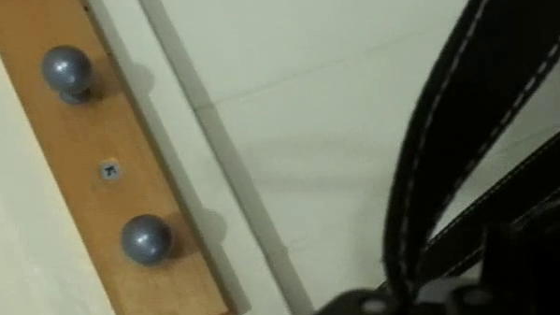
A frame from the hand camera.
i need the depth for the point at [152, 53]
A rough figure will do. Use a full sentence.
The point at [152, 53] appears at a camera distance of 356 millimeters.
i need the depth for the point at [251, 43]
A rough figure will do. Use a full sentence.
The point at [251, 43] appears at a camera distance of 385 millimeters.
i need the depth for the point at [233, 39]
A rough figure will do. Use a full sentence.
The point at [233, 39] appears at a camera distance of 384 millimeters.
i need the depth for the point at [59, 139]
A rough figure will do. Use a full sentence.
The point at [59, 139] appears at a camera distance of 316 millimeters.
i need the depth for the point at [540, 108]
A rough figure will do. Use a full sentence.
The point at [540, 108] appears at a camera distance of 370 millimeters.
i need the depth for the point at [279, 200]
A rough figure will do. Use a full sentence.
The point at [279, 200] appears at a camera distance of 356 millimeters.
